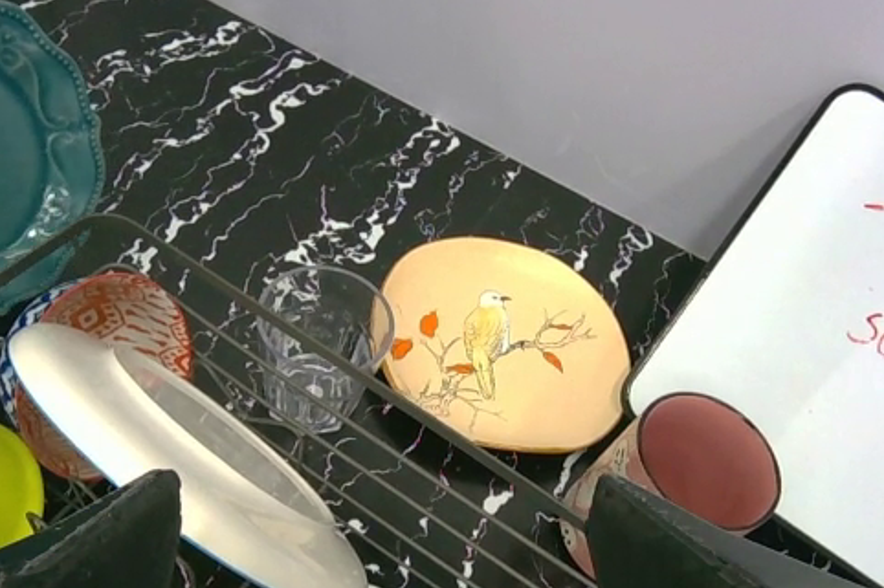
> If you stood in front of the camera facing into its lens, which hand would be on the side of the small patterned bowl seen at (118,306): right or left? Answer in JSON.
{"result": "right"}
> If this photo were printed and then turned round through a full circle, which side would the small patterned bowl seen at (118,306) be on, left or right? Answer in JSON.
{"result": "left"}
